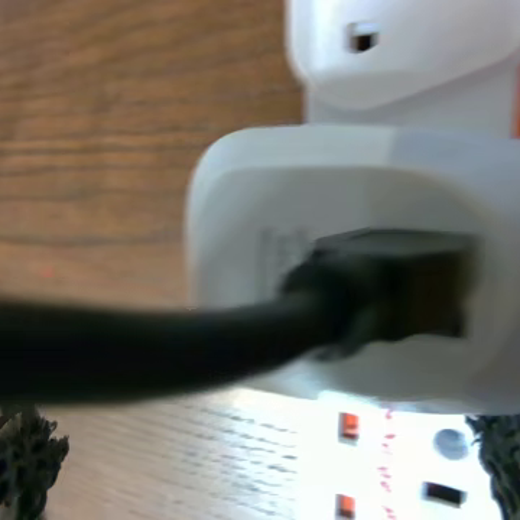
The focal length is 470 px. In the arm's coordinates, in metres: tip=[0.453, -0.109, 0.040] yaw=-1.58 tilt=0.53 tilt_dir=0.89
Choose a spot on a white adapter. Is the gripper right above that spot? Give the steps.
White adapter: at (293, 185)
Going straight down, the gripper lands at: (322, 355)
Gap right in the image ~ 0.013 m, ignoring height (the point only appears left of the landing spot because of the viewpoint)
Gap up in the image ~ 0.048 m
Image right, in the arm's axes = (cos(yaw), sin(yaw)) = (cos(-1.58), sin(-1.58)) = (-0.009, -1.000)
Image up, in the arm's axes = (-sin(yaw), cos(yaw)) = (1.000, -0.009)
Move = gap right * image right + gap up * image up = 0.013 * (-0.009, -1.000) + 0.048 * (1.000, -0.009) = (0.048, -0.013) m
Goal = tip + move = (0.453, -0.109) + (0.048, -0.013) = (0.501, -0.122) m
Length of the move = sqrt(0.048**2 + (-0.013)**2) = 0.050 m
Lined up (within 0.02 m)? 0.050 >= 0.02, so no
